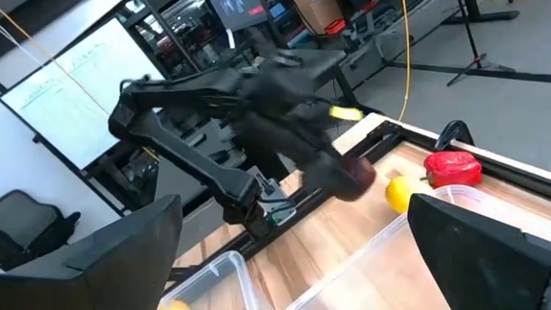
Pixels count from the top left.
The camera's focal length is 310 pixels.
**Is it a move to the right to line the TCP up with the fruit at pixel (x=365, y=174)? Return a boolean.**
true

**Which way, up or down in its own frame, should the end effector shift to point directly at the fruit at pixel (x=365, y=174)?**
down

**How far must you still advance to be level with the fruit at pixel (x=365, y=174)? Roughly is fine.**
0.34m

